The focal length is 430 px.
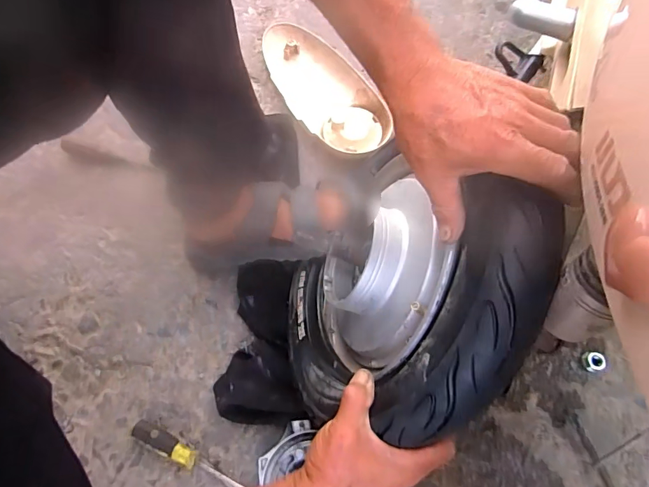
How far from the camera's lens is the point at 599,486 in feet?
1.982

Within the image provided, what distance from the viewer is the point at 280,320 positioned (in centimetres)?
62.4

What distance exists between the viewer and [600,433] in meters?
0.630

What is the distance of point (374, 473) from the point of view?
0.357 meters

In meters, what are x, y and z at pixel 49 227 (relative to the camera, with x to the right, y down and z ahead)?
(-0.471, -0.027, 0.696)

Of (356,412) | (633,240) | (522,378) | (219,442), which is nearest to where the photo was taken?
(633,240)

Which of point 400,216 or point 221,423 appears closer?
point 400,216

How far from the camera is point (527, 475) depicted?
595mm

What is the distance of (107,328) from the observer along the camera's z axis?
0.629 meters

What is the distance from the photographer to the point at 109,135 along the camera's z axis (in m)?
0.740

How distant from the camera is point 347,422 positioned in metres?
0.365

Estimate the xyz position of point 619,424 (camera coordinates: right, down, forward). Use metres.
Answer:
(0.408, 0.251, 0.626)

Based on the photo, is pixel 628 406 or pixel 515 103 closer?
pixel 515 103

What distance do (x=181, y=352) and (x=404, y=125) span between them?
0.472 m

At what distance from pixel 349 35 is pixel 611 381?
2.043 ft

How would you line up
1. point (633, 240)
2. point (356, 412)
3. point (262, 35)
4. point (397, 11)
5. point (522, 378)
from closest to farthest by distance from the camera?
point (633, 240) → point (397, 11) → point (356, 412) → point (522, 378) → point (262, 35)

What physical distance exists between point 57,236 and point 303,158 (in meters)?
0.442

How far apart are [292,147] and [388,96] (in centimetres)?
44.7

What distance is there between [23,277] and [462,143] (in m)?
0.703

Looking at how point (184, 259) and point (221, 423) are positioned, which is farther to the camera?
point (184, 259)

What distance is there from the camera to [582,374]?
647 mm

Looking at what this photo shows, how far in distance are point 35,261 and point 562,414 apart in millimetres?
839

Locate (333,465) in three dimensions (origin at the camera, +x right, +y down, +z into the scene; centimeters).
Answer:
(0.7, 18.6, 35.9)
